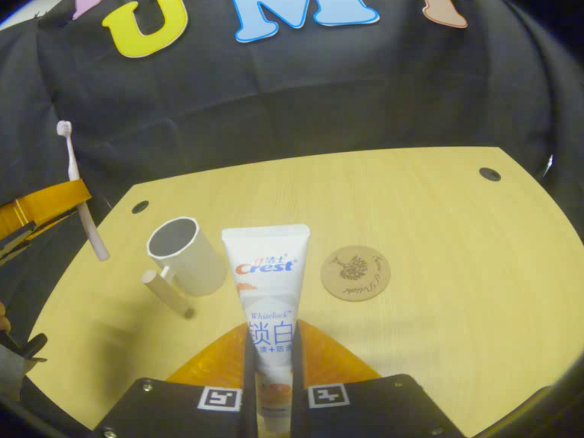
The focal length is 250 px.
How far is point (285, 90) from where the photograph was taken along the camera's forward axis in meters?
0.529

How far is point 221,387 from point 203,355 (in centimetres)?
2.9

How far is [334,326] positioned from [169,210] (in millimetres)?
454

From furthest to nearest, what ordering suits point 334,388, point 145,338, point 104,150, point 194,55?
1. point 104,150
2. point 194,55
3. point 145,338
4. point 334,388

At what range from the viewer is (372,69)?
444mm

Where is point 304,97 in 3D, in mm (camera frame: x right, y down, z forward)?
(37, -339, 536)

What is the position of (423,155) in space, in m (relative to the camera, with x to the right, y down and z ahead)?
(0.325, -0.175, 0.518)

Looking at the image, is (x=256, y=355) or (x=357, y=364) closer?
(x=357, y=364)

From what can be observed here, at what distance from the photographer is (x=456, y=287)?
243 millimetres

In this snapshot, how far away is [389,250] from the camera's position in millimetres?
315

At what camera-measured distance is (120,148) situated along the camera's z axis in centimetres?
68.1

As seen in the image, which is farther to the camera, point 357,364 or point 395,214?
point 395,214

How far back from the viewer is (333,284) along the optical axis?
11.11 inches

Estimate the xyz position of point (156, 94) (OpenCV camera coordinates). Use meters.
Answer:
(-0.393, -0.426, 0.557)

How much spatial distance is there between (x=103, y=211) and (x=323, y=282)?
3.401 ft

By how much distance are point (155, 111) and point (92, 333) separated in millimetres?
690

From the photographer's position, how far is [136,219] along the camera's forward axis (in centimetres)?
50.7

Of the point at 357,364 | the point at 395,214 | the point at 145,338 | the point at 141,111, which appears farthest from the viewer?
the point at 141,111

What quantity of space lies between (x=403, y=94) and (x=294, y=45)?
29.2 cm

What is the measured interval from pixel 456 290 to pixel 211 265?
0.307 meters

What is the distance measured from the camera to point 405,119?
514mm

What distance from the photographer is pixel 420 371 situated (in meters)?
0.174

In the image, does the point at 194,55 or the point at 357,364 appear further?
the point at 194,55
